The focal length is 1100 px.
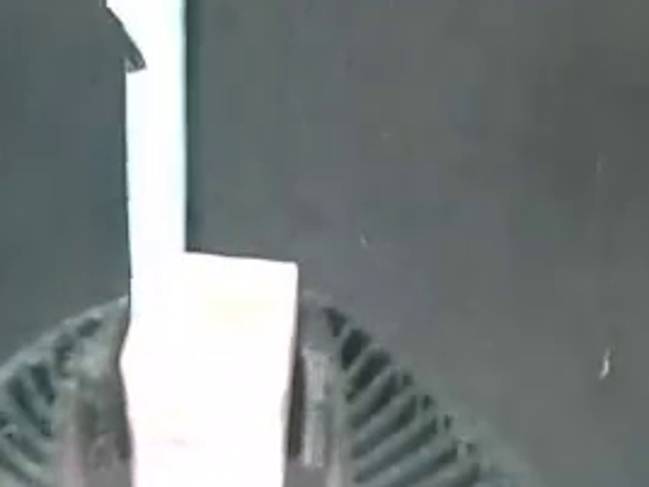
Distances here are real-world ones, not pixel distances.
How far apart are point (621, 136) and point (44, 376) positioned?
194 millimetres

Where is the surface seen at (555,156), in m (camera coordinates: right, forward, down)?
(0.056, 0.271, -0.021)

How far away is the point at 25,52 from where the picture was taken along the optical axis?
255 millimetres

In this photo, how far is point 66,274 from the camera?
10.43 inches

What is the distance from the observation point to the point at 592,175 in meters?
0.273

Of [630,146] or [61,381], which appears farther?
[630,146]

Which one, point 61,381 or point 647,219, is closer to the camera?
point 61,381

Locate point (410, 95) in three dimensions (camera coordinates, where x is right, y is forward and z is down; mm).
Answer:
(21, 266, -36)

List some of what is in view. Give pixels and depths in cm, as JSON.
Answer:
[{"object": "pinkish-white eraser", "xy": [211, 442], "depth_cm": 12.3}]

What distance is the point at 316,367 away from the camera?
0.397 ft

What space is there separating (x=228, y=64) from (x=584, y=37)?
8.6cm

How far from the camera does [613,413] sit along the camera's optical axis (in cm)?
28.3

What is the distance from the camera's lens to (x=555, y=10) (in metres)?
0.266

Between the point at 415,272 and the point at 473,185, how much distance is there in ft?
0.084

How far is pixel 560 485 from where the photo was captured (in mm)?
284

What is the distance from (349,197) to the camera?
26.8cm

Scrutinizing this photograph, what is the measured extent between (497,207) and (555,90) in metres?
0.031
